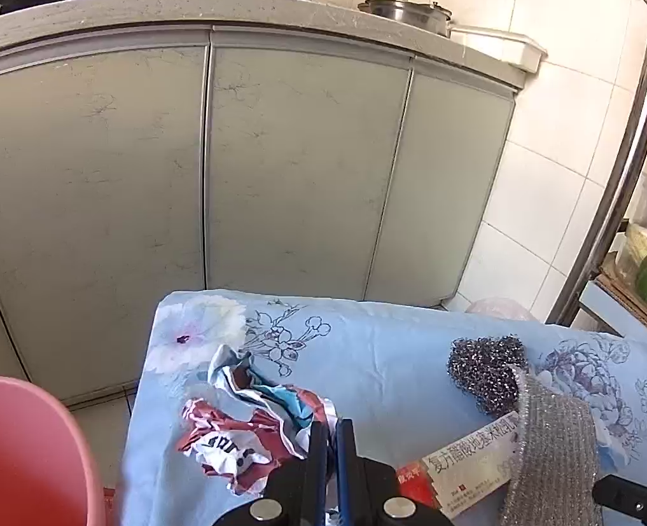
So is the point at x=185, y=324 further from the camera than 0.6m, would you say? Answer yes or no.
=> no
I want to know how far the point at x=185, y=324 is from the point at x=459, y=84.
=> 0.794m
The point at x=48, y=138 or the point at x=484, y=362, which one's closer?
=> the point at x=484, y=362
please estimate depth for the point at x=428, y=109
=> 0.790m
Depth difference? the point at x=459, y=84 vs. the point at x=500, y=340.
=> 0.519m
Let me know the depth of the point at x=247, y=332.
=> 0.285m
